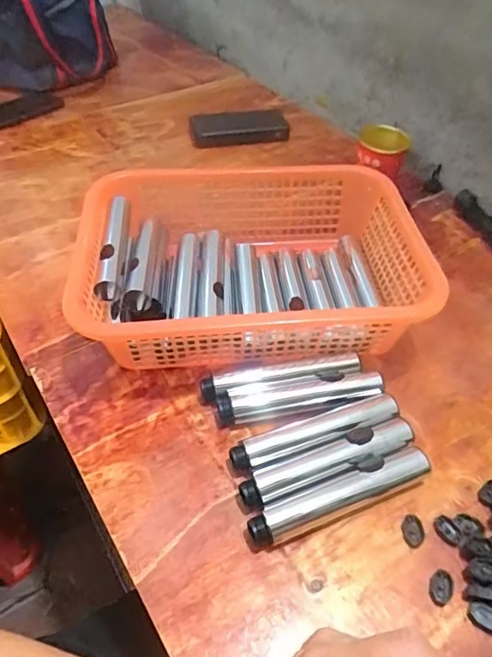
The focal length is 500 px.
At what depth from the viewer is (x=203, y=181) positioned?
1.844 ft

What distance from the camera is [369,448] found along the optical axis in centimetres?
40.6

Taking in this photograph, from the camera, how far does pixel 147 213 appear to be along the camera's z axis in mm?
566

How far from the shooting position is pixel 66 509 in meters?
1.031

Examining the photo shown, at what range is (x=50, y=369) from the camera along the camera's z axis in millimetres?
492

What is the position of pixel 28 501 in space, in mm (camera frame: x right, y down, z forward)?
(-451, 358, 1034)

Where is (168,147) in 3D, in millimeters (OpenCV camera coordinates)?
(-121, -281, 777)

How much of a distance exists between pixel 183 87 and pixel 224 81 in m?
0.075

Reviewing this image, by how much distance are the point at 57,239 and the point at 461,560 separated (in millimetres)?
548

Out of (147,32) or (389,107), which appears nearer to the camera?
(389,107)

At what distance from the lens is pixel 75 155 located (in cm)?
75.7

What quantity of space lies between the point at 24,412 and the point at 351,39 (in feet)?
2.337

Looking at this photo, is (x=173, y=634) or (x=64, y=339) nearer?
(x=173, y=634)

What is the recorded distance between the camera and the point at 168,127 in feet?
2.739

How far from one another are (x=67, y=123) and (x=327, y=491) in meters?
0.745

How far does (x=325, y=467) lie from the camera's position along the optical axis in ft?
1.307

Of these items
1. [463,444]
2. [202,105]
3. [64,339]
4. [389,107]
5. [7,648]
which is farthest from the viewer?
[202,105]

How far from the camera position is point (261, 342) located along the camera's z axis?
1.509 ft

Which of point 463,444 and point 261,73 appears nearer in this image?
point 463,444

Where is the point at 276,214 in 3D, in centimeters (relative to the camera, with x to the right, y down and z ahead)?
(3.6, -13.5, 59.5)

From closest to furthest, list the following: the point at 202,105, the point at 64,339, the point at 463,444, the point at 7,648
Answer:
the point at 7,648 < the point at 463,444 < the point at 64,339 < the point at 202,105

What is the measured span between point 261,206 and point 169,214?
0.108 meters

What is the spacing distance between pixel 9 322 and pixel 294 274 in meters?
0.311
